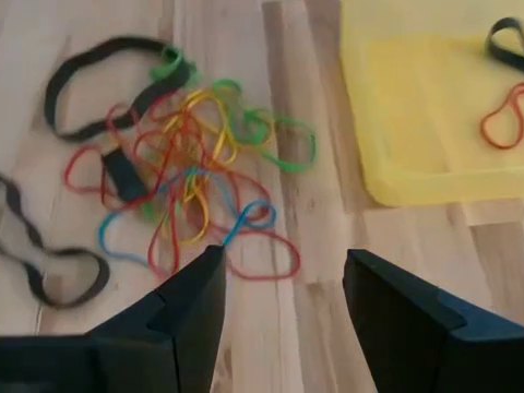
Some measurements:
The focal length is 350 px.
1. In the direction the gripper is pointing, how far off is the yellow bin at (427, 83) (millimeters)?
approx. 224 mm
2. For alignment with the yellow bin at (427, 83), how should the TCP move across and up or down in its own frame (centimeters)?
right 13.7 cm / up 4.2 cm
